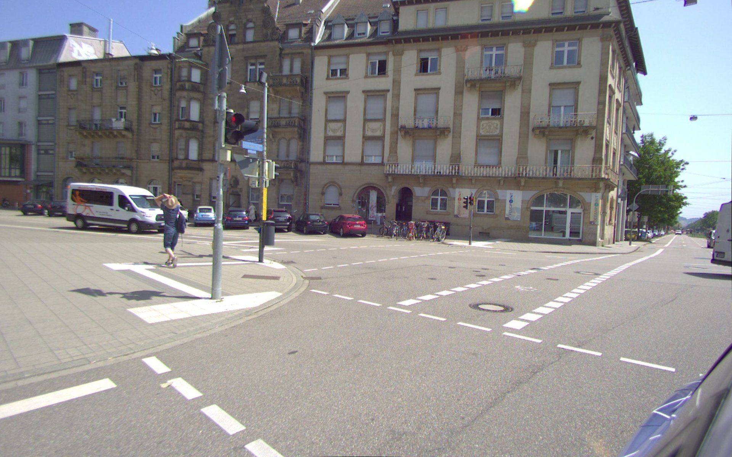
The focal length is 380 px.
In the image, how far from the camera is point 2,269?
25.1ft

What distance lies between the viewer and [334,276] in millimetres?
9904

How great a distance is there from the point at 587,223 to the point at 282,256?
23586mm

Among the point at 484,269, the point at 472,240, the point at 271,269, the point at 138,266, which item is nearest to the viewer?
the point at 138,266

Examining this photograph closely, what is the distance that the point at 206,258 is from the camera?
1175cm

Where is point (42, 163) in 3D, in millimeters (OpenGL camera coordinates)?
(-35990, 6564, -42802)

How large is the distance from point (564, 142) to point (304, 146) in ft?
68.4

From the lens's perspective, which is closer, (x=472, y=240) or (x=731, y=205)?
(x=731, y=205)

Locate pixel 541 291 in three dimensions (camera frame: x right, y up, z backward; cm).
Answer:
(395, -143, -828)

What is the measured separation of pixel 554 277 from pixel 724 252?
788cm

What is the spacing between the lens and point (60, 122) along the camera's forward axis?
41571mm

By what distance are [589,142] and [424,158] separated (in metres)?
12.0

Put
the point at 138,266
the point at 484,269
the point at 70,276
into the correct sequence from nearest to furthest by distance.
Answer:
the point at 70,276, the point at 138,266, the point at 484,269

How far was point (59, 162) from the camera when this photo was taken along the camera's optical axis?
4160 cm

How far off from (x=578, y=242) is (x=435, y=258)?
1823cm

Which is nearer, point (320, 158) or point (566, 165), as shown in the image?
point (566, 165)

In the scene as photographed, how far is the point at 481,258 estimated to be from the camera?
15.1m

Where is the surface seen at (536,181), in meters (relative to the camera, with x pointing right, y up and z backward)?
(13.10, 3.06, -28.33)

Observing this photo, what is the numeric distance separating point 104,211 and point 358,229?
48.1 feet

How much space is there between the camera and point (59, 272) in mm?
7852

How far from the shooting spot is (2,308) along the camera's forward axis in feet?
17.2

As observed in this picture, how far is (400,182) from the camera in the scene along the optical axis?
31170mm

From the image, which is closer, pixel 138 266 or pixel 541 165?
pixel 138 266
